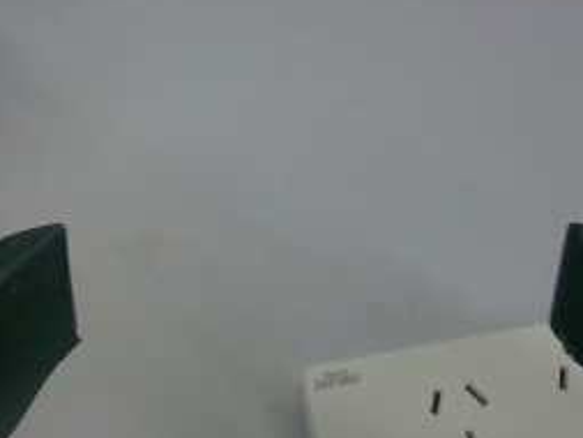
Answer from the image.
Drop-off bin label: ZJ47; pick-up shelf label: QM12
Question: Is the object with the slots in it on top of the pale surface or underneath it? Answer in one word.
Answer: On

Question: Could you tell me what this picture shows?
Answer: A white power strip with slotted sockets lies partly in view on a plain pale grey surface, with dark gripper fingers at the left and right edges.

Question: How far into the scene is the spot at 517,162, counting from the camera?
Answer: 26.0 cm

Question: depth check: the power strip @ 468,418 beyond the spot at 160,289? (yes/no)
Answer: no

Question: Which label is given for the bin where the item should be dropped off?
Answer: ZJ47

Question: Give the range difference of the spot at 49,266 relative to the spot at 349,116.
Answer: -20.1 cm

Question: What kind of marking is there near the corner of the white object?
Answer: Small grey printed lettering

